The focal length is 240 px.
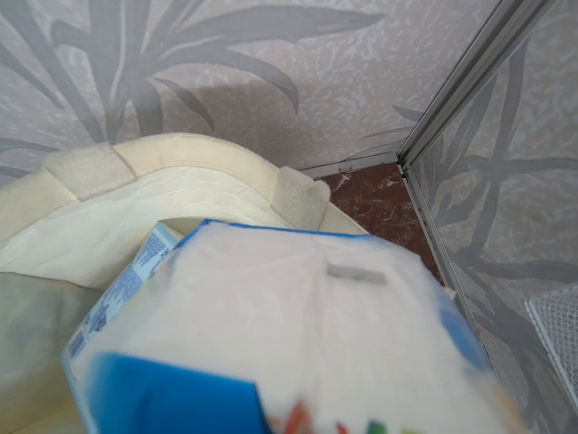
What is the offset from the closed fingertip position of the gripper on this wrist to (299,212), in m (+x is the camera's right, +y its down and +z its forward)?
(0.004, -0.054, 0.068)

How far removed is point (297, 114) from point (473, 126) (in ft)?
0.891

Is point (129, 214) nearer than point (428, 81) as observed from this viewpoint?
Yes

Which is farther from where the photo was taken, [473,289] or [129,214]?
[473,289]

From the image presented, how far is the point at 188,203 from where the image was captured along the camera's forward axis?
0.216 metres

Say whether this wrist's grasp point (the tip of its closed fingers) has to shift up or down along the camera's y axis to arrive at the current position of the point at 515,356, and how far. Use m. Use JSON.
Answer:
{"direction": "down", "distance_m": 0.150}

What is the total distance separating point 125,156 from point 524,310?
50.9 centimetres

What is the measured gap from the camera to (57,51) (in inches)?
9.08

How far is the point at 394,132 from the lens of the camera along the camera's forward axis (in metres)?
0.460

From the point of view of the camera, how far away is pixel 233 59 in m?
0.273

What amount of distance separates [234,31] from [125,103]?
152 mm

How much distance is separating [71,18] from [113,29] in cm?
2.9

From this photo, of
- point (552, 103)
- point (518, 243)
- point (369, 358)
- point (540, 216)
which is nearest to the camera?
point (369, 358)

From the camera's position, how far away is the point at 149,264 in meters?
0.236

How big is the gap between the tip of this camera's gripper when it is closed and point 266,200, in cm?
10.8

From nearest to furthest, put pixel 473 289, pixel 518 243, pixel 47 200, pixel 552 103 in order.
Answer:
pixel 47 200
pixel 552 103
pixel 518 243
pixel 473 289

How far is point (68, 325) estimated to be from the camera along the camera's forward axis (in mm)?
251

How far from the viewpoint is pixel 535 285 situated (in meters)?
0.320

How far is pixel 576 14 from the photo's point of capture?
234 mm

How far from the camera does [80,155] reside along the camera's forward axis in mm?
162

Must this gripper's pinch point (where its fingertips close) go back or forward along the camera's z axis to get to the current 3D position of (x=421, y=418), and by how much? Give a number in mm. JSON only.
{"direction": "back", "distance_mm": 34}

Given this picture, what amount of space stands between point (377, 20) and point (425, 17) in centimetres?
5.8

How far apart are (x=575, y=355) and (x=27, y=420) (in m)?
0.477

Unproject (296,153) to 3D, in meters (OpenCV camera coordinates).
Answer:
(0.013, -0.109, 0.453)

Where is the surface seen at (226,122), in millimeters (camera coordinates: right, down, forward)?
(-89, -126, 352)

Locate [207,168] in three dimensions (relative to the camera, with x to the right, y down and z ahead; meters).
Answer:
(-0.059, -0.033, 0.179)

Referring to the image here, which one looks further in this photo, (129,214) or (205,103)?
(205,103)
